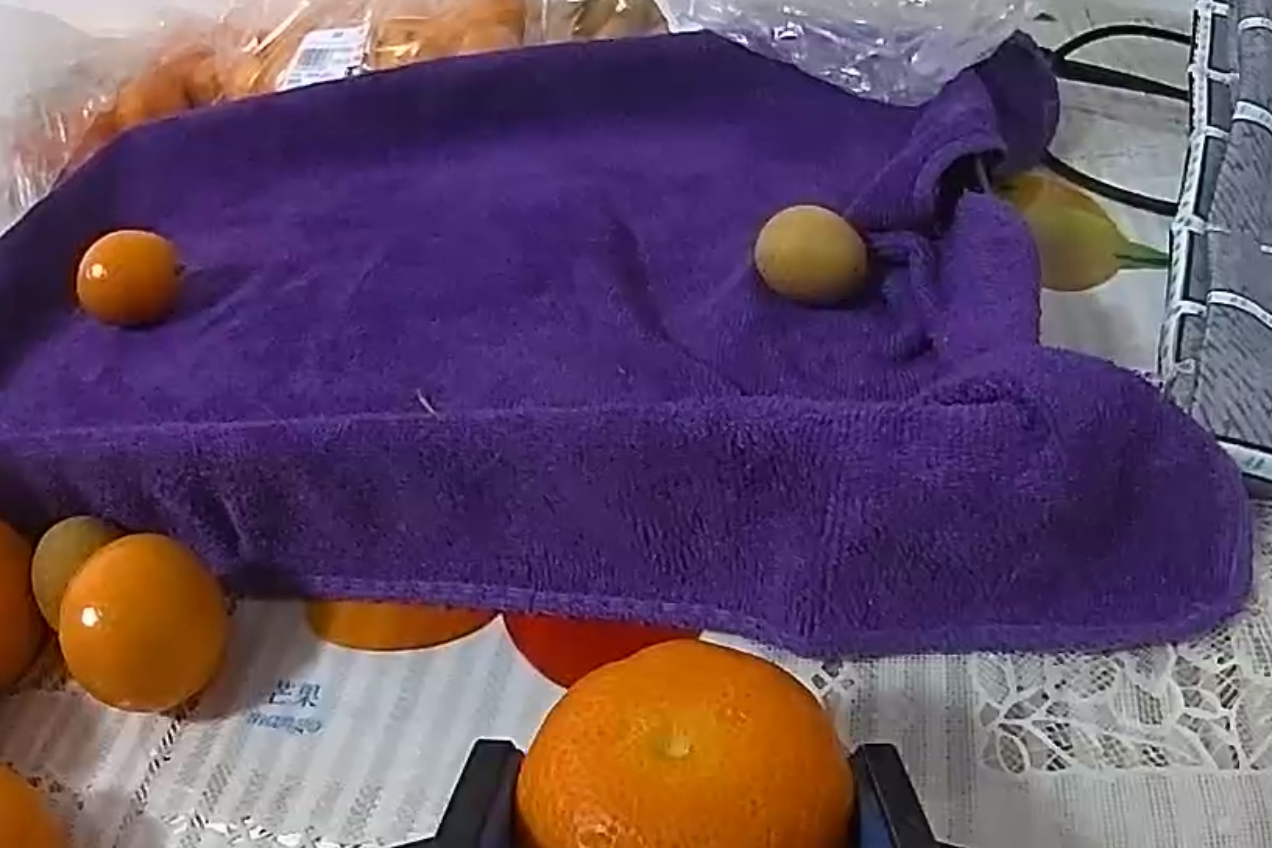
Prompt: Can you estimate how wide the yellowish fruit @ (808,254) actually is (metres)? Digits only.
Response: 0.027

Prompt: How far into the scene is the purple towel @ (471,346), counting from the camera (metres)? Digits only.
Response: 0.229

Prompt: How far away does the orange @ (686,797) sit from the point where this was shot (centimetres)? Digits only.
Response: 10.1

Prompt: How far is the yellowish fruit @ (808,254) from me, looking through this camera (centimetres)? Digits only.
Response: 21.1

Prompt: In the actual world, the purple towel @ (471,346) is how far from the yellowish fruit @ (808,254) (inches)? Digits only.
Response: 3.3

